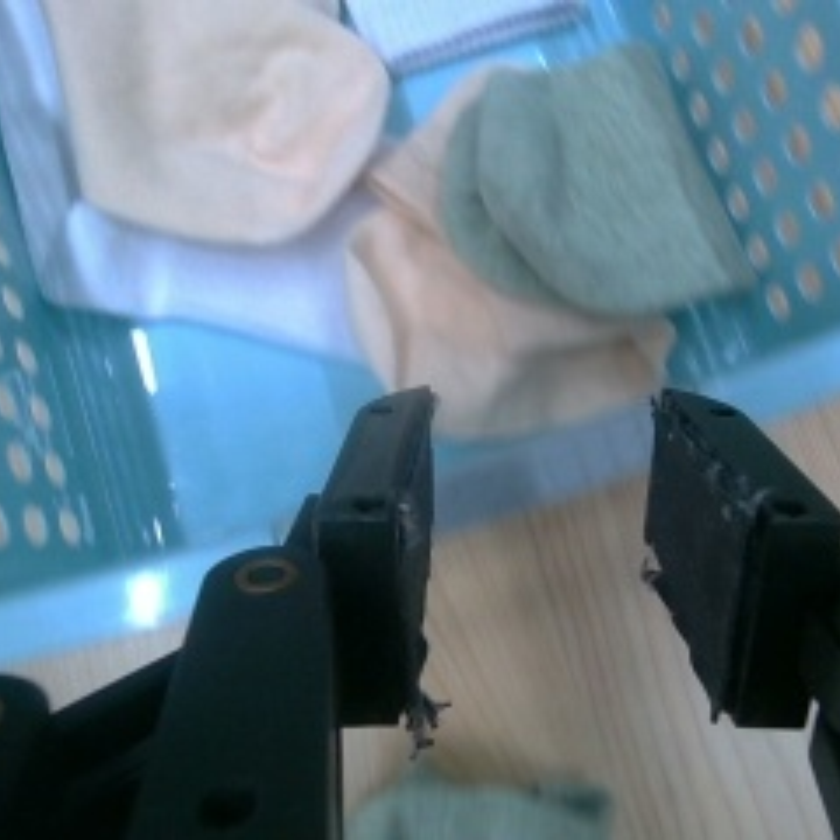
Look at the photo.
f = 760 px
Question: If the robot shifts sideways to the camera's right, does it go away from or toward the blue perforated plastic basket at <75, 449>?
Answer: away from

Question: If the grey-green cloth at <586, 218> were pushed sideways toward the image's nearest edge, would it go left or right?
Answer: right

